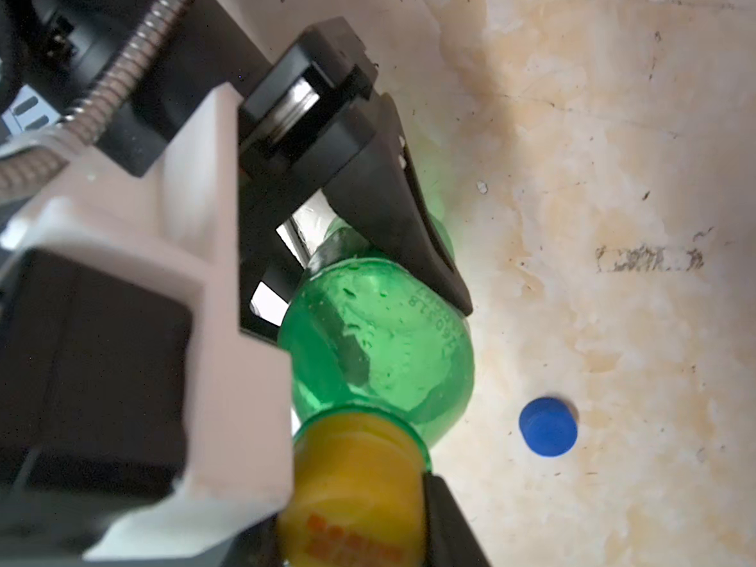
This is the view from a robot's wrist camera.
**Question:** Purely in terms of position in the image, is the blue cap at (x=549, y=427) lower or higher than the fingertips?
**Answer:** higher

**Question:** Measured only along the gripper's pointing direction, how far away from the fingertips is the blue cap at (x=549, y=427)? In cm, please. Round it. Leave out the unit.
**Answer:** 13

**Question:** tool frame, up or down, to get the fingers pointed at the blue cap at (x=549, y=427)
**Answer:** down

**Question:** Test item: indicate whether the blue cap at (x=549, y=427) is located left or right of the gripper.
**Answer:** right

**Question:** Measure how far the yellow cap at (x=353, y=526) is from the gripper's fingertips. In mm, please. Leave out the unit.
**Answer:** 17

